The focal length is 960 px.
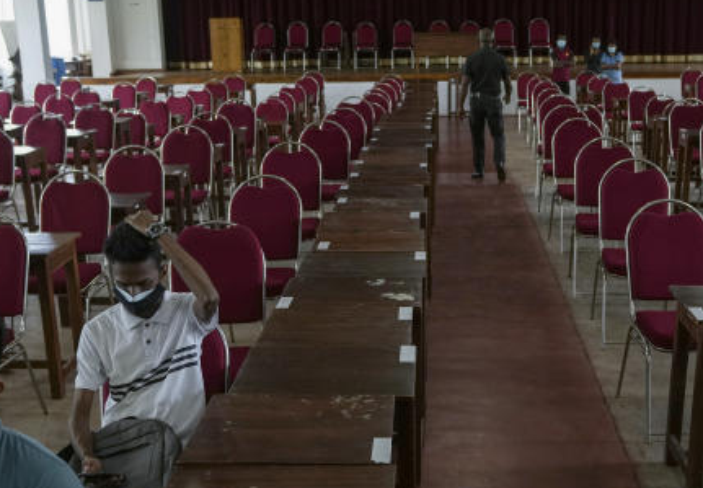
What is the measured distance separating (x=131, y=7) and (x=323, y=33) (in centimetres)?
440

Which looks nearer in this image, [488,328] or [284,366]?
[284,366]

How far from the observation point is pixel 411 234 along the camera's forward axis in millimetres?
5243

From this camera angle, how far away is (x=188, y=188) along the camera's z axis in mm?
7976

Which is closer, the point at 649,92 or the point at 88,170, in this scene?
the point at 88,170

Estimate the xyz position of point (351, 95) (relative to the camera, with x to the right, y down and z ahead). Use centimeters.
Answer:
(2, -289, 1902)

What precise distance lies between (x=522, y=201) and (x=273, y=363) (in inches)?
278

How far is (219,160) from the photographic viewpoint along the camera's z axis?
30.8 ft

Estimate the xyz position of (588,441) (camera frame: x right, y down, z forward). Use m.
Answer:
(1.11, 0.92, 4.40)

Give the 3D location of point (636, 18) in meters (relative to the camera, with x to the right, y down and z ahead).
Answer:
(6.51, -5.12, 21.83)

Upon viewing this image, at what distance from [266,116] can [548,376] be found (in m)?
7.49

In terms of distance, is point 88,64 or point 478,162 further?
point 88,64

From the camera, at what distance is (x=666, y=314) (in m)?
4.51

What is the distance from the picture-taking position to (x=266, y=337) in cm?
356

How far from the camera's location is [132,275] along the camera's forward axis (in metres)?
3.20

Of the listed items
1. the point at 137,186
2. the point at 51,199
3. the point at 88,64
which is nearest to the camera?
the point at 51,199

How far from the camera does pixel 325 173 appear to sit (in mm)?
8634

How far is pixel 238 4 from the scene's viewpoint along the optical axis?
2238cm

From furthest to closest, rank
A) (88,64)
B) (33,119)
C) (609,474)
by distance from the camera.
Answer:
1. (88,64)
2. (33,119)
3. (609,474)

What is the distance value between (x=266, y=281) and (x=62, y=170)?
184 cm

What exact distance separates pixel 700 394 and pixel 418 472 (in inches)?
46.2

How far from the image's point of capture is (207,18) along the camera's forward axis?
73.3 feet

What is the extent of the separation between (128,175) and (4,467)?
540cm
